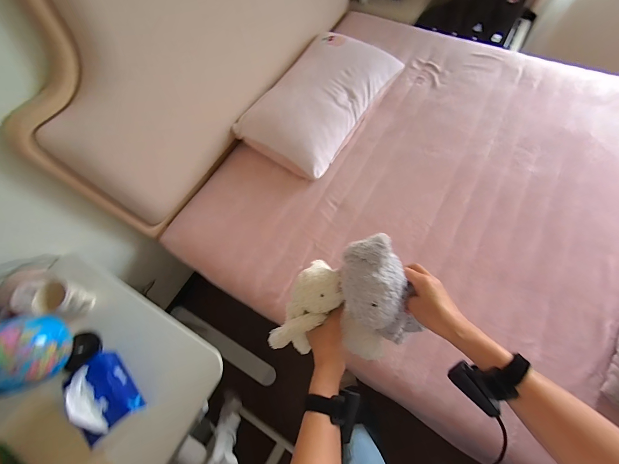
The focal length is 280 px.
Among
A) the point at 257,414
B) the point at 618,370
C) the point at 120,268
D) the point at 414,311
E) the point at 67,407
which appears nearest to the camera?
the point at 414,311

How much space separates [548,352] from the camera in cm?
75.1

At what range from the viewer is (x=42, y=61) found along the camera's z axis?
59.0cm

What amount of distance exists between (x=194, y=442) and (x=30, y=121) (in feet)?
3.102

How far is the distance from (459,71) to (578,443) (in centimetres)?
138.6

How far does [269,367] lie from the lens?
4.180 feet

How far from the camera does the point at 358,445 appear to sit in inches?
27.78

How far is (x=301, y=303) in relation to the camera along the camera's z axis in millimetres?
493

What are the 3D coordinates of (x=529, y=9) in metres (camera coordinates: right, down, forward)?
(1.226, -1.239, 1.553)

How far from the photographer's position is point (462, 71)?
124.1 cm

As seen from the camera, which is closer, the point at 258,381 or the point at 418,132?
the point at 418,132

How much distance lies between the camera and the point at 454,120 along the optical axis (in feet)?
3.694

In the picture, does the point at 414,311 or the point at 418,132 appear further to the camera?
the point at 418,132

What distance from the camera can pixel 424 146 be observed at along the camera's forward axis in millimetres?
1096

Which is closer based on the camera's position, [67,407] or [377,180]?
[67,407]

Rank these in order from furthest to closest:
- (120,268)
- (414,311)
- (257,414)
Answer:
(257,414) > (120,268) > (414,311)

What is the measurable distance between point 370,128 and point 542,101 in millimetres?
696

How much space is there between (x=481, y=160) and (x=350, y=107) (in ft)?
1.741

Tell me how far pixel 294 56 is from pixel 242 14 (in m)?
0.304

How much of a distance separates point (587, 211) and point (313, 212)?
0.935 m

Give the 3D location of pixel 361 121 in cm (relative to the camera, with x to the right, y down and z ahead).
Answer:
(21.0, -45.0, 113.2)

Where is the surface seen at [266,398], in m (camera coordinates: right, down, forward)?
(-0.187, 0.726, 1.220)

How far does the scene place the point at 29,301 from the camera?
2.298 feet
